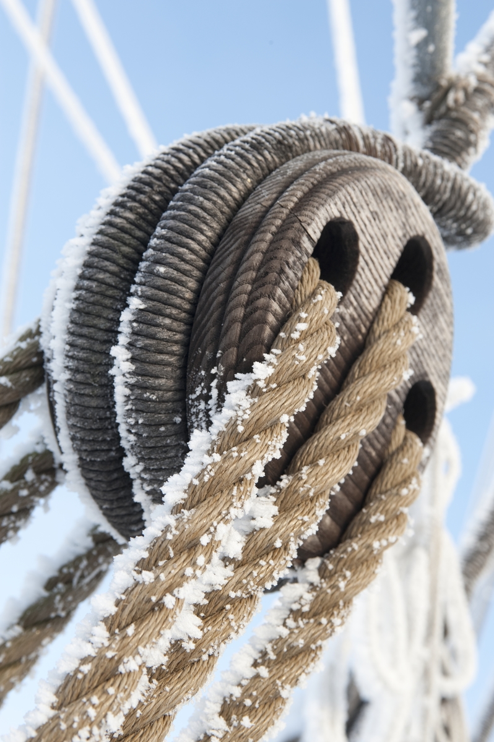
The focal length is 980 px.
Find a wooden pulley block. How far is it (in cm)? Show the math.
Position in the image: (237, 296)
Edge pixels: (56, 423), (442, 166)
Apparent size = √((442 - 56)² + (423 - 166)²) = 464 px
True size ≈ 20.1 cm
Distance = focal length · true size / apparent size = 980 · 20.1 / 464 = 42.5 cm
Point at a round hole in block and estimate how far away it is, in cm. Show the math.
Position in the image: (338, 253)
Edge pixels: (337, 219), (343, 295)
Apparent size = √((343 - 337)² + (295 - 219)²) = 76 px
True size ≈ 3.5 cm
Distance = focal length · true size / apparent size = 980 · 3.5 / 76 = 45.1 cm
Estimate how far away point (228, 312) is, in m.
0.392
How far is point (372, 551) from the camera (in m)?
0.426
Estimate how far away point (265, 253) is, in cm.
39.7
